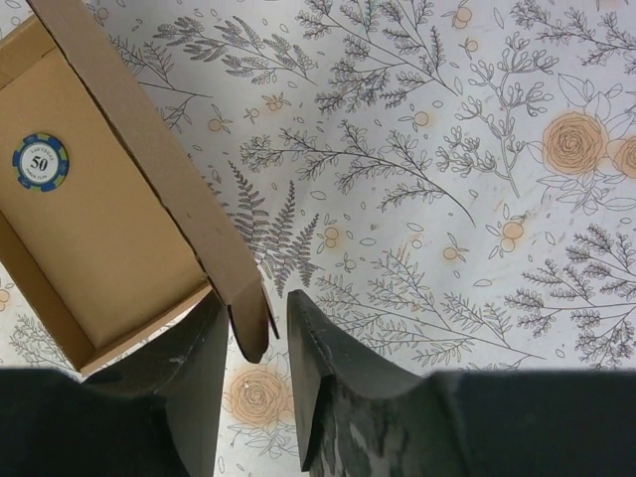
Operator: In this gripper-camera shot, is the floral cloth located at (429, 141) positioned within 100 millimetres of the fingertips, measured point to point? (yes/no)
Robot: No
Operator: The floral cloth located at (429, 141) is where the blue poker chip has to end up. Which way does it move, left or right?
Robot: Right
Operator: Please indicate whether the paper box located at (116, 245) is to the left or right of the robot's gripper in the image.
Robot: Left
